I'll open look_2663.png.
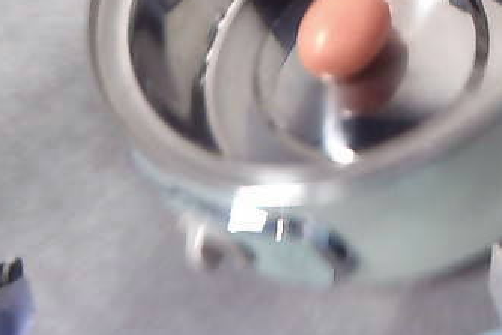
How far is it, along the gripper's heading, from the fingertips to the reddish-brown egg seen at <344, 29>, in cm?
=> 22cm
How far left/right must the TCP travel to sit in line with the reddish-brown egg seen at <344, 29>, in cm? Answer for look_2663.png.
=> 4cm right
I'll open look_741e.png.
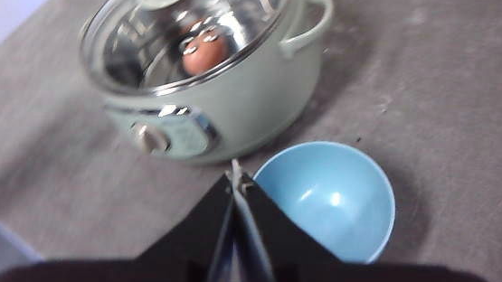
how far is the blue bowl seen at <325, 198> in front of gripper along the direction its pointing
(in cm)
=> 20cm
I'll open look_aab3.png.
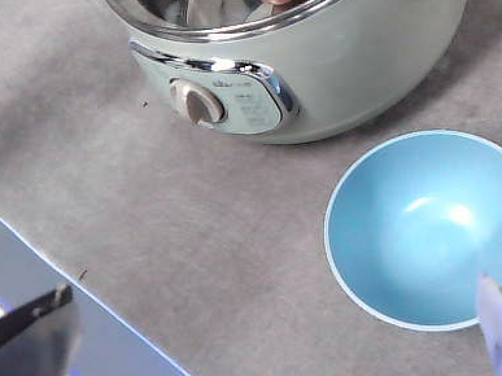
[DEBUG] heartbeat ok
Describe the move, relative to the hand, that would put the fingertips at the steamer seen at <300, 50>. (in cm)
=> 1cm right, 3cm up and 22cm forward
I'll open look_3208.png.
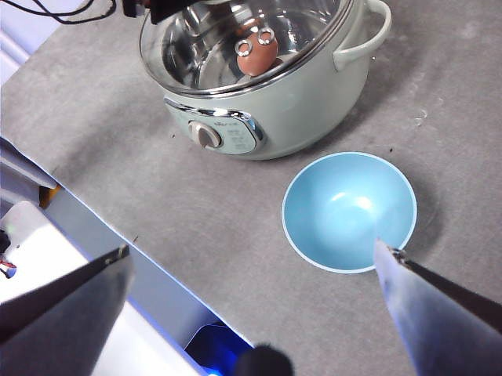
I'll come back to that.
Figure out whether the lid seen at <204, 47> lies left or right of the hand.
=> left
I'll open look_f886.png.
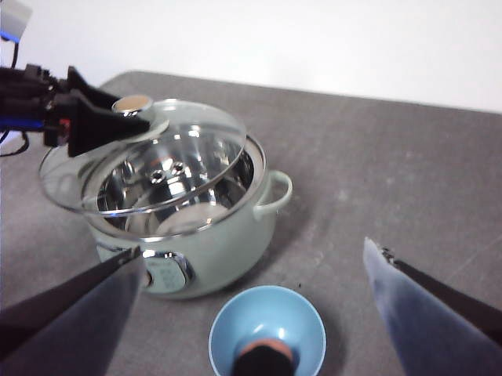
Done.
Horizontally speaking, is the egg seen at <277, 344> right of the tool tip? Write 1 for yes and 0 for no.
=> 1
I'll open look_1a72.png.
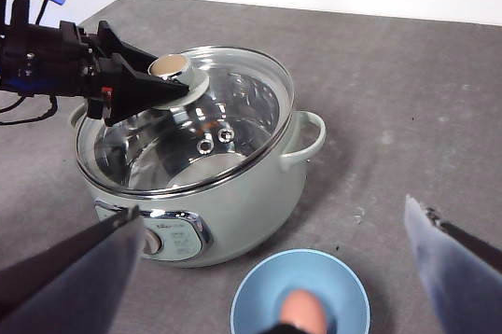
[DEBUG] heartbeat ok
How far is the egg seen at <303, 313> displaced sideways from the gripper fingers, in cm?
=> 2cm right
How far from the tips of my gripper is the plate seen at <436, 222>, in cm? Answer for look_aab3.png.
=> 26cm
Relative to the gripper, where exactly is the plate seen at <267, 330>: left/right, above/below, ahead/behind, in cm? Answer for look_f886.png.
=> 1cm right, 23cm down and 21cm forward
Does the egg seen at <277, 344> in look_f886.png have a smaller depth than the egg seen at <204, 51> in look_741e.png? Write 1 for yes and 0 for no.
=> 1
